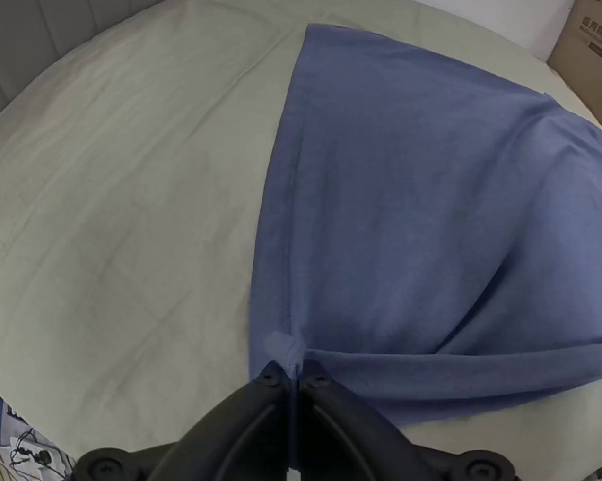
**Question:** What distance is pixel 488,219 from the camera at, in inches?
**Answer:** 6.5in.

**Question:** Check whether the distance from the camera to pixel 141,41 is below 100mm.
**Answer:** No.

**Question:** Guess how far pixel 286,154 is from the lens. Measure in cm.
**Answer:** 18.2cm.

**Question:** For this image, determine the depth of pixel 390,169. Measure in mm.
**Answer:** 183mm.

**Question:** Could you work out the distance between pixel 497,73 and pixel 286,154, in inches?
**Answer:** 18.1in.

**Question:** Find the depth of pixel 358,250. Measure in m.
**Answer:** 0.153m.

